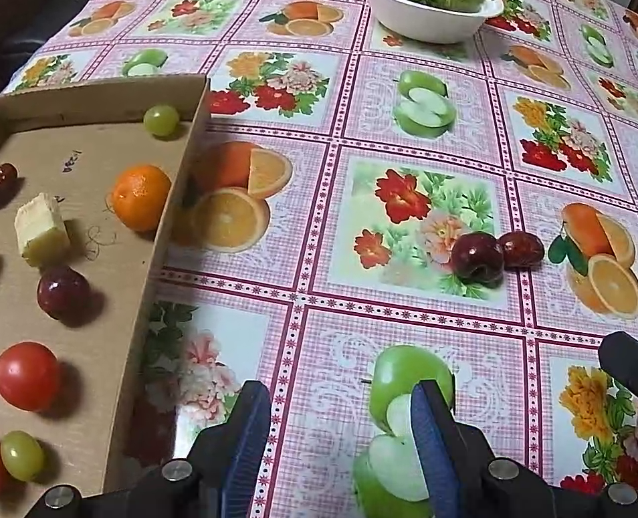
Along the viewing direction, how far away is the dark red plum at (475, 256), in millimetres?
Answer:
201 mm or so.
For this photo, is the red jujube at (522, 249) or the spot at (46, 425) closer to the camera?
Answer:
Going with the spot at (46, 425).
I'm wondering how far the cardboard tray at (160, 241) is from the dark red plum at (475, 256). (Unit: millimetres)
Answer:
Around 156 mm, point to point.
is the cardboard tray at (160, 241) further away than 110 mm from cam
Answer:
yes
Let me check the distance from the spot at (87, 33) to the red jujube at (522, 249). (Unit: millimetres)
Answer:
My estimate is 477 mm.
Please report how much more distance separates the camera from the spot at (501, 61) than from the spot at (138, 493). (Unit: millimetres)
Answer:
282 mm, approximately.
